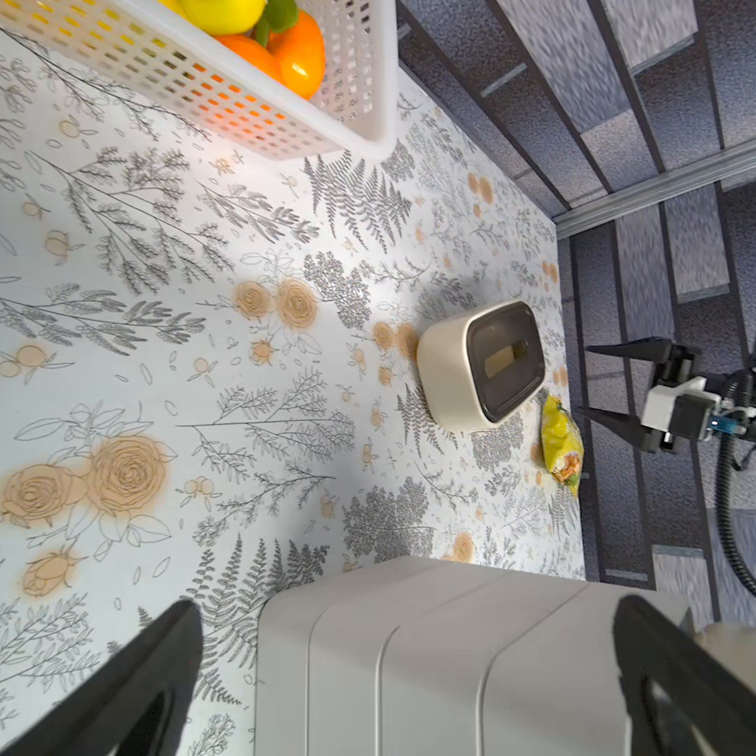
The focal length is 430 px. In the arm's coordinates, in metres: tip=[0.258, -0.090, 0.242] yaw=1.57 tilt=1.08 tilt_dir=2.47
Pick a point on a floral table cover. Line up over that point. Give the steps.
Floral table cover: pixel (108, 319)
Going straight down, the gripper lands at: (96, 555)
Error right in the image ≈ -0.018 m, ignoring height (the point only appears right of the landing spot because of the viewpoint)
Error up in the image ≈ 0.125 m
Image right, in the arm's axes = (cos(yaw), sin(yaw)) = (cos(1.57), sin(1.57)) = (0.001, 1.000)
Image up, in the arm's axes = (-sin(yaw), cos(yaw)) = (-1.000, 0.001)
Move = error right × image right + error up × image up = -0.018 × (0.001, 1.000) + 0.125 × (-1.000, 0.001) = (-0.125, -0.018) m
Goal = tip + move = (0.258, -0.090) + (-0.125, -0.018) = (0.133, -0.108) m
Length of the move = √((-0.125)² + (-0.018)²) = 0.126 m
Lined up already (within 0.02 m)? 0.126 ≥ 0.02, so no
